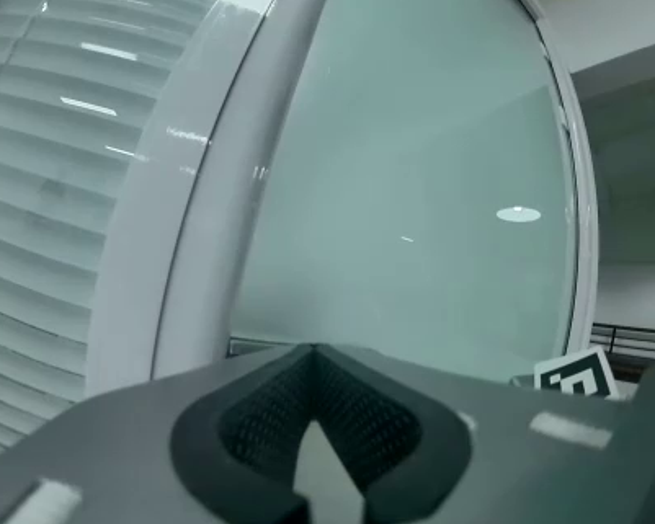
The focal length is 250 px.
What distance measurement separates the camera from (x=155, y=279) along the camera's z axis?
103mm

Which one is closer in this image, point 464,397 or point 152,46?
point 464,397

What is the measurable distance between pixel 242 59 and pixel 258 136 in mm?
50

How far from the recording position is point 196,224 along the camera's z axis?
0.358 feet

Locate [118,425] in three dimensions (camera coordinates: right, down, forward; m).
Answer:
(-0.051, 0.043, 0.045)

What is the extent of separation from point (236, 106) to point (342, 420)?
6.15 inches

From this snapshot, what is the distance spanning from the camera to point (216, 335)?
0.399ft

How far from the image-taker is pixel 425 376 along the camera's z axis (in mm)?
82

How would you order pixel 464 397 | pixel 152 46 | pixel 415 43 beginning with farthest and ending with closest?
pixel 415 43 > pixel 152 46 > pixel 464 397

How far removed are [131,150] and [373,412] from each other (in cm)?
15.8

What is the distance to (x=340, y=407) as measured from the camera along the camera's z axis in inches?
3.54

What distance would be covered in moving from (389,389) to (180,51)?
0.20 meters

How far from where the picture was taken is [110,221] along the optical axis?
0.315ft

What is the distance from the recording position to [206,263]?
113mm

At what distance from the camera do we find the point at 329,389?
98 millimetres

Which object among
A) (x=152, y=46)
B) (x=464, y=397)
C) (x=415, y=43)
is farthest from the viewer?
(x=415, y=43)

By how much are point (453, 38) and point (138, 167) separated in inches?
18.36

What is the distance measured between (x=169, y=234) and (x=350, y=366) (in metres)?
0.10

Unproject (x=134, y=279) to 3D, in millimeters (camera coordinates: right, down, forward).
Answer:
(-92, 11, 100)

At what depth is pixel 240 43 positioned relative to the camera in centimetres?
10.7

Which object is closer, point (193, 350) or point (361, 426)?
point (361, 426)

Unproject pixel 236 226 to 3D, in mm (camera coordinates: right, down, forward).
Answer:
(-47, -18, 121)
